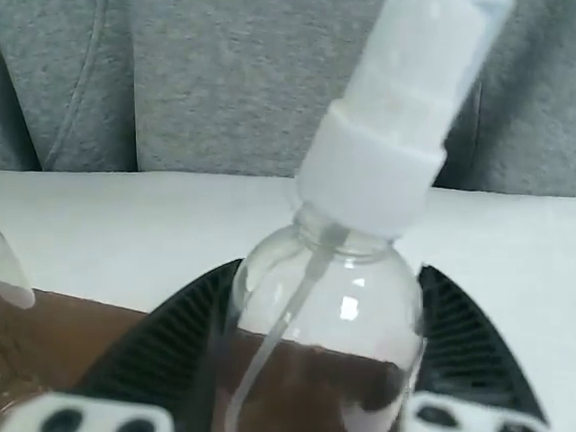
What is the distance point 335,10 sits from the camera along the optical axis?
26.5 centimetres

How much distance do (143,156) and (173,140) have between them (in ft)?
0.105

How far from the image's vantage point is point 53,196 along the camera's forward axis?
340 millimetres

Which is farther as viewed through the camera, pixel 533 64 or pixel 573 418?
pixel 533 64

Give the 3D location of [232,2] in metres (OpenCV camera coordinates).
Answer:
(-0.033, -0.127, 0.269)

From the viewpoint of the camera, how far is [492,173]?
34.2cm

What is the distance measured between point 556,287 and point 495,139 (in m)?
0.114

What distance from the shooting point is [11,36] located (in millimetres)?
312

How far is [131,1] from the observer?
0.912 ft

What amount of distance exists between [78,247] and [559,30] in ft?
1.054

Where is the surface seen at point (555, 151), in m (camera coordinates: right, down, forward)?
(0.187, -0.045, 0.317)

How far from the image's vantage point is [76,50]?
31.0 cm

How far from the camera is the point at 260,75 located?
29.6 cm

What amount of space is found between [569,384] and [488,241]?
101 millimetres

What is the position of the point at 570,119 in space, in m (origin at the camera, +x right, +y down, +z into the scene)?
(0.187, -0.064, 0.300)

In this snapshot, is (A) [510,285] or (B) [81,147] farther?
(B) [81,147]

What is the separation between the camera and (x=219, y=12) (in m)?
0.274

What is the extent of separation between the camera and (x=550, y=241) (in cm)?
29.2

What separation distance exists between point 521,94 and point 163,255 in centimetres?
25.4

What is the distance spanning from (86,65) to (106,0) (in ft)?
0.171
